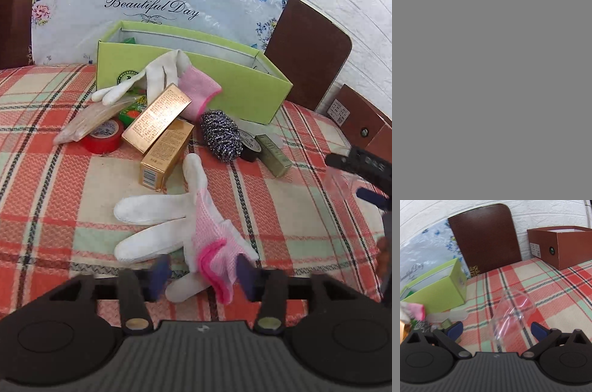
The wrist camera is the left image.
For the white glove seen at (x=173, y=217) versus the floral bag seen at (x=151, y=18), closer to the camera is the white glove.
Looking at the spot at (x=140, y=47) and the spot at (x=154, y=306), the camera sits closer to the spot at (x=154, y=306).
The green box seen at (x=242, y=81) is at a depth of 279 millimeters.
